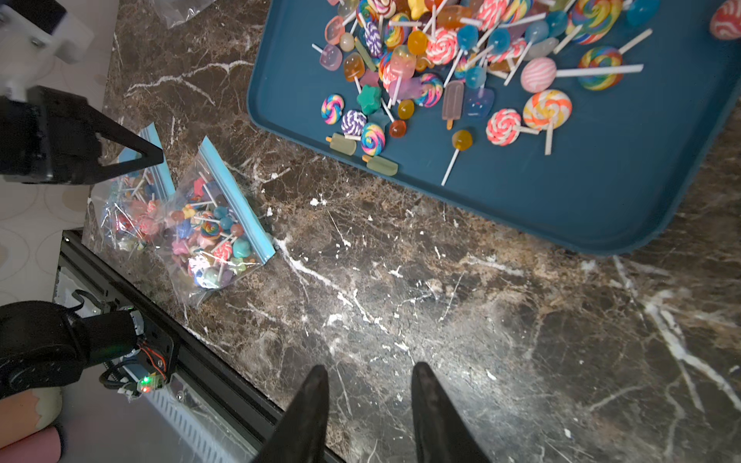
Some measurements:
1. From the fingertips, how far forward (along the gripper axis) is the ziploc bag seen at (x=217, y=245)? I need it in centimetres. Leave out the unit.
19.8
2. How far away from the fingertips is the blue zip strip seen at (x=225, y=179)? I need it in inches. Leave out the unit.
11.4
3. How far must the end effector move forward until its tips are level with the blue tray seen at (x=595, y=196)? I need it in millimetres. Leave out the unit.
105
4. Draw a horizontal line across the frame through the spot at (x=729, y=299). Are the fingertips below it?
yes
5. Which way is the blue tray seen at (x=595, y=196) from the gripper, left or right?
right
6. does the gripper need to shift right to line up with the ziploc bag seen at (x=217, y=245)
no
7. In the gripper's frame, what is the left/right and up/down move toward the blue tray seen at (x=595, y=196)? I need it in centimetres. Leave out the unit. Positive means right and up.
15.3, 2.8
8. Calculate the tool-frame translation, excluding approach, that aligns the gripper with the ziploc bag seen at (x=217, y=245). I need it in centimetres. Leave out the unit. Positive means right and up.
-17.8, -6.2
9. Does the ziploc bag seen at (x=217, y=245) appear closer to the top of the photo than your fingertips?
yes
